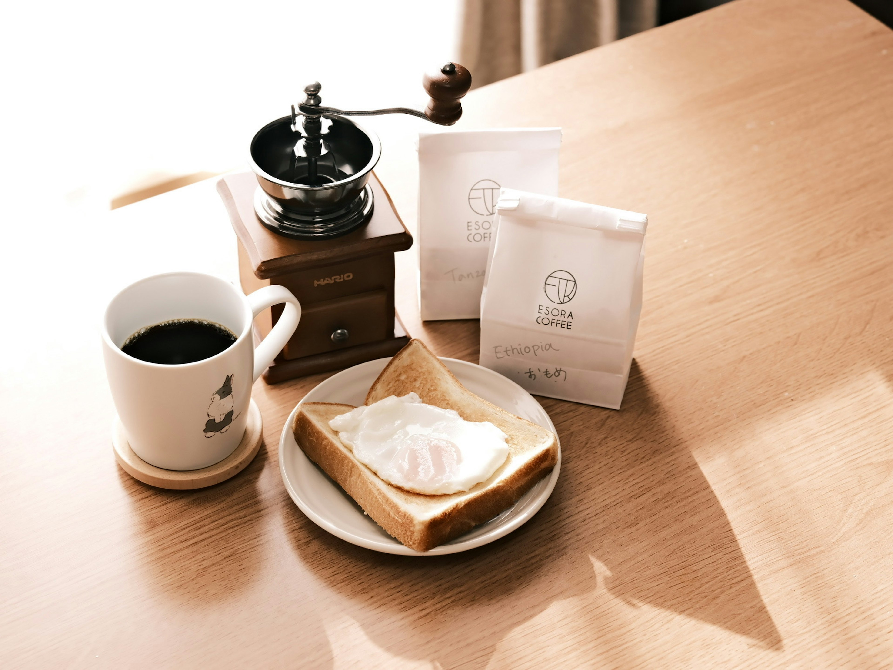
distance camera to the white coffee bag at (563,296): 82.3 centimeters
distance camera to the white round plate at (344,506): 76.4 centimeters
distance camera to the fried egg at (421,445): 76.2 centimeters
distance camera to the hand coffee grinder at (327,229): 82.1 centimeters
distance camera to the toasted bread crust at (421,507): 74.0 centimeters
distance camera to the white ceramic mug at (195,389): 73.1 centimeters
